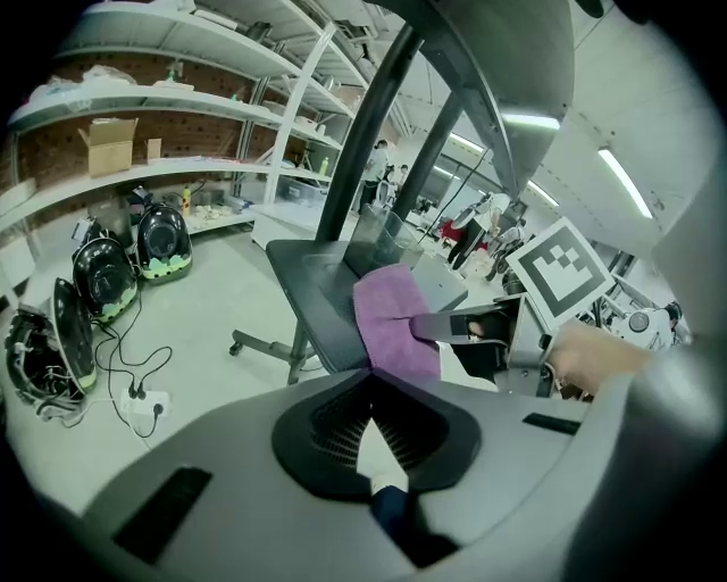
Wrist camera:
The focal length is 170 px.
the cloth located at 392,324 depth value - 7.8 in.
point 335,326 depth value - 7.2 in.
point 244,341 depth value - 23.0 in.
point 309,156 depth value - 78.9 in.
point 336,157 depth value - 75.9 in.
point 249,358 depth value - 24.5 in.
